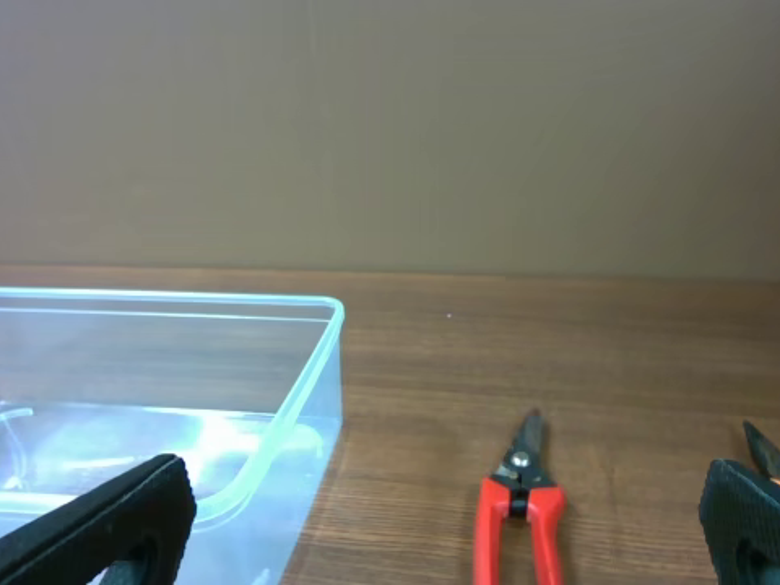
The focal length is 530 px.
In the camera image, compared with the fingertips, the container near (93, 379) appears higher.
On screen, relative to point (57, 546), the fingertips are higher.
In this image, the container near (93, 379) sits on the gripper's left.
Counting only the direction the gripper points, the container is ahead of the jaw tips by 0.256 m.
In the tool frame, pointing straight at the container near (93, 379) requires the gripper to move down.
